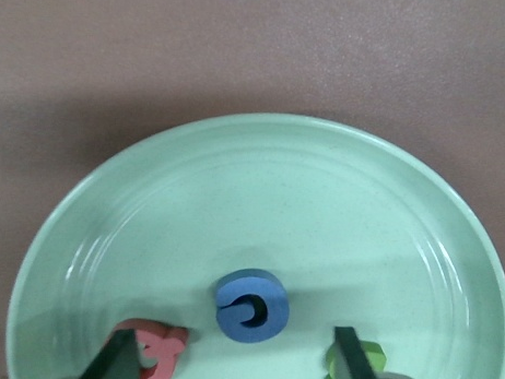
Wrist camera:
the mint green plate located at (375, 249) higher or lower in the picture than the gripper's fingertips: Higher.
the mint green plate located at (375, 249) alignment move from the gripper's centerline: 0.06 m right, then 0.03 m up.
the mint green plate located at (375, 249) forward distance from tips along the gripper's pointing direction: 0.02 m.
